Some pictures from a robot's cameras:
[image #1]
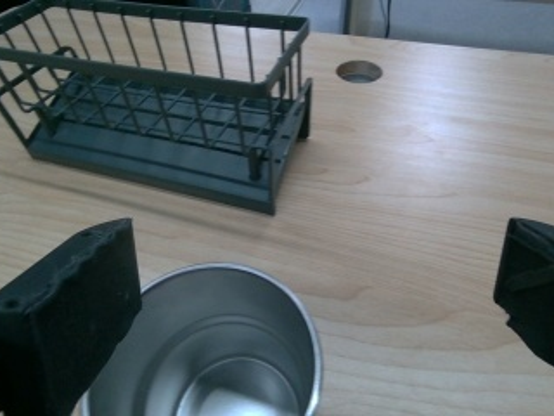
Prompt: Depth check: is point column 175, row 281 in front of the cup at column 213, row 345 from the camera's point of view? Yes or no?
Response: yes

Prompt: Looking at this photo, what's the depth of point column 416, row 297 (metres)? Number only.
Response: 0.226

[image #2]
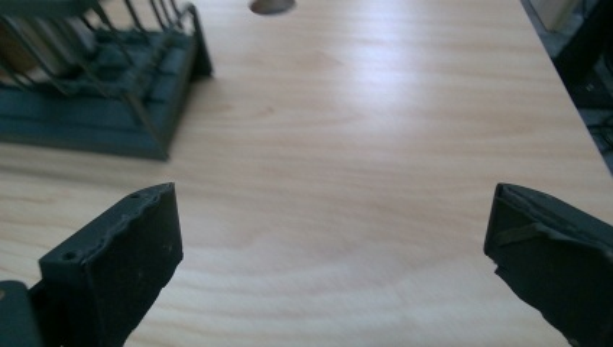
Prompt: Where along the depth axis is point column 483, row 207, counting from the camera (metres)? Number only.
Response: 0.178

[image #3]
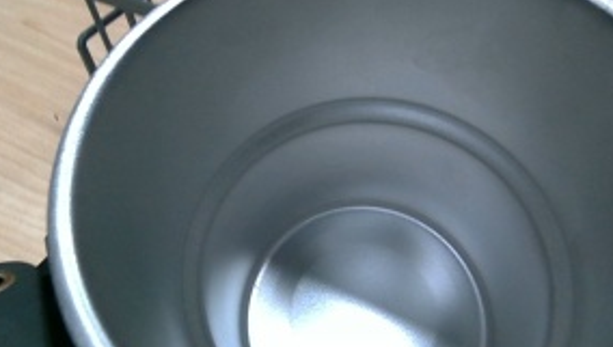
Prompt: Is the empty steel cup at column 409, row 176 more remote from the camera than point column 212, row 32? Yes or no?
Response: yes

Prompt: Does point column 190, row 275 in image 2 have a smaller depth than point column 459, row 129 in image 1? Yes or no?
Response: yes

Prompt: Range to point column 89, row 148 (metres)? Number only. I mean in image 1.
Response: 0.313

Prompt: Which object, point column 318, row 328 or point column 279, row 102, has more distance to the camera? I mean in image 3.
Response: point column 318, row 328

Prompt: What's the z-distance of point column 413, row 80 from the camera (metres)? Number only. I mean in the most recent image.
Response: 0.088

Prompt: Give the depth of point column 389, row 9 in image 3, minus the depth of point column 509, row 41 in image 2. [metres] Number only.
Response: -0.196

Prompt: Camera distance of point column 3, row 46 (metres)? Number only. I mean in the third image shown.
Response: 0.353

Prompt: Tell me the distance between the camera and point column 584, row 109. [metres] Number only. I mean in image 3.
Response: 0.068

